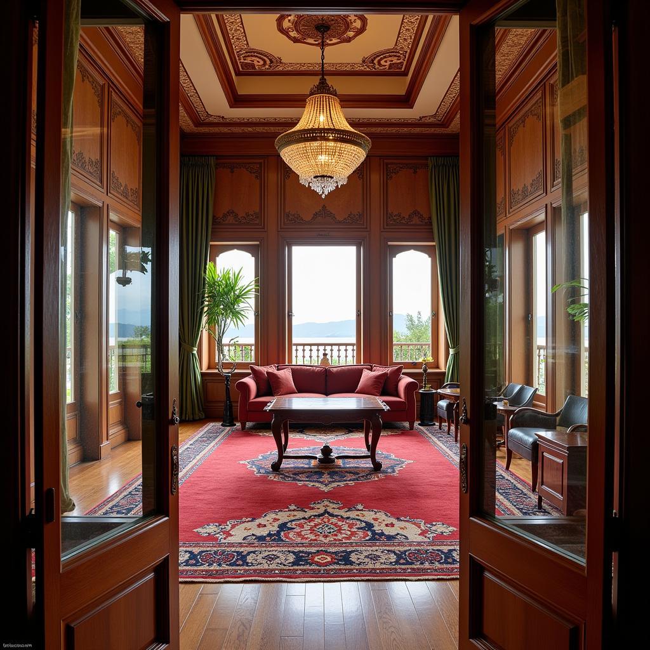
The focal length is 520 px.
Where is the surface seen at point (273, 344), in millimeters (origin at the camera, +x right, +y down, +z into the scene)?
(-722, 279, 7293)

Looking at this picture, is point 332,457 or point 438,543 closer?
point 438,543

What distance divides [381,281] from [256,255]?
5.90ft

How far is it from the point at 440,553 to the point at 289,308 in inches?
194

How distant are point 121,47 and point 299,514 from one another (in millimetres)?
2809

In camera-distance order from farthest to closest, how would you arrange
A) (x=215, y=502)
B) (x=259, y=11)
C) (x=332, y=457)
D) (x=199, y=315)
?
1. (x=199, y=315)
2. (x=332, y=457)
3. (x=215, y=502)
4. (x=259, y=11)

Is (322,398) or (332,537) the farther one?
(322,398)

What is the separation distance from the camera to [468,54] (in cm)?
175

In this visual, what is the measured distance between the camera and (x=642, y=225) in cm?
117

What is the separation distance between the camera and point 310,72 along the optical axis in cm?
614

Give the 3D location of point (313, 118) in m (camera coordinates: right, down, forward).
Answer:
(-0.11, -1.99, 5.03)

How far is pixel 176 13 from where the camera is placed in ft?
5.87

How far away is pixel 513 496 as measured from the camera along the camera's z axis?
5.52 ft

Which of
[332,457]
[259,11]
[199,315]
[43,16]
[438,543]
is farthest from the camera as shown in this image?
[199,315]

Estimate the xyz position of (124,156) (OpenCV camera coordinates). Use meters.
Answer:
(-0.66, -0.55, 1.71)

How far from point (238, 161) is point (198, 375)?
303 cm

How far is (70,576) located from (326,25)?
521 centimetres

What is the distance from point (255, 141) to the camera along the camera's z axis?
7270 mm

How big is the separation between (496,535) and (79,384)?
1.30 metres

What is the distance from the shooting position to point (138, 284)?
1.71m

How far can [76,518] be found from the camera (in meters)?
1.40

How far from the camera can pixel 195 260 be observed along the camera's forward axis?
7.17 meters

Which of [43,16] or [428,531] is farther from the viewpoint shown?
[428,531]
